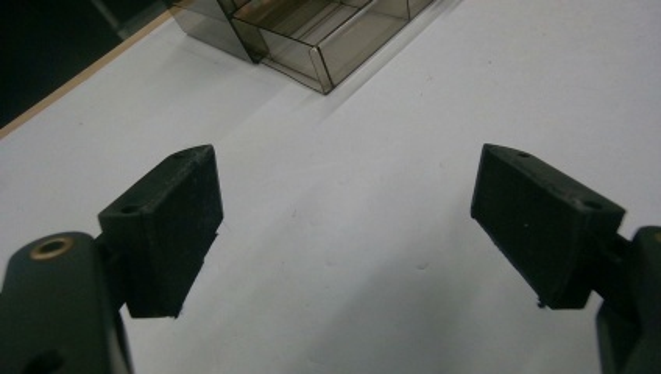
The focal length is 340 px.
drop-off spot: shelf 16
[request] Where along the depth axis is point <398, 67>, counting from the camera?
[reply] 19.4 cm.
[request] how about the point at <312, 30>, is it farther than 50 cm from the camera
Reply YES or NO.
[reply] NO.
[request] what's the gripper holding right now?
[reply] nothing, it's empty
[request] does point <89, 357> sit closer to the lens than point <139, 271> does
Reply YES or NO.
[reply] YES.
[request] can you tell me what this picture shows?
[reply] two dark gripper fingers are spread open over a white surface, with a see-through smoky plastic container near the top edge.
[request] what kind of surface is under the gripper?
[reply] a plain white tabletop
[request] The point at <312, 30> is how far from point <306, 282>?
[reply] 19.2 cm.
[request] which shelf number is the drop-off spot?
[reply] shelf 16
